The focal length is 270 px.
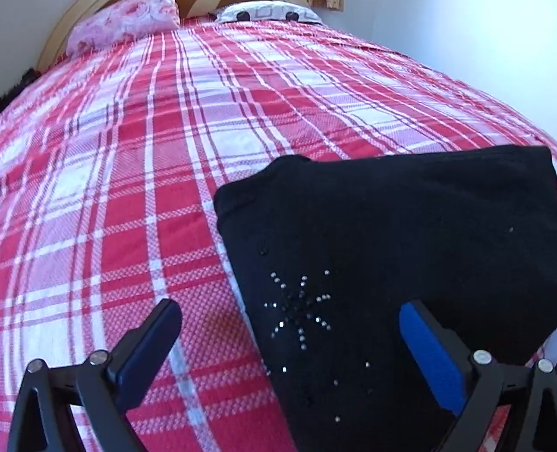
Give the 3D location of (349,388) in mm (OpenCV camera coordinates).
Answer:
(26, 62, 84)

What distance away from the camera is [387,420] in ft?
0.247

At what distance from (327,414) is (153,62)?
630mm

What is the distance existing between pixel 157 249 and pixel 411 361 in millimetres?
149

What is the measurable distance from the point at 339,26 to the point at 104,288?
2195 millimetres

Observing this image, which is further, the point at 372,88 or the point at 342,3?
the point at 342,3

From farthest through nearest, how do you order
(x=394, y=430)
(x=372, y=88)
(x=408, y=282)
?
(x=372, y=88) > (x=408, y=282) > (x=394, y=430)

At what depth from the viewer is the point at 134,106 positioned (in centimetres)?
27.9

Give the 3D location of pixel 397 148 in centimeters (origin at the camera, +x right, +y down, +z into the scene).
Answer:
(11.3, -7.5, 22.6)

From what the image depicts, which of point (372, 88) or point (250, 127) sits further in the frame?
point (372, 88)

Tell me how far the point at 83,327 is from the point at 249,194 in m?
0.120

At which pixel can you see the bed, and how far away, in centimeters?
(167,147), 22.7 centimeters

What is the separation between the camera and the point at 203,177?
0.201 metres

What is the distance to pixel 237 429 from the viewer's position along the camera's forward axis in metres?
0.089

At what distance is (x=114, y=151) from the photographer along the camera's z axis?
0.221 m

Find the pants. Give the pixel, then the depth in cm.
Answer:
[405,276], 10.5 cm

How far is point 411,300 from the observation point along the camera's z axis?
0.304ft

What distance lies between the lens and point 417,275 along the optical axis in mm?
104

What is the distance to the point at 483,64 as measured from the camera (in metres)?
1.036
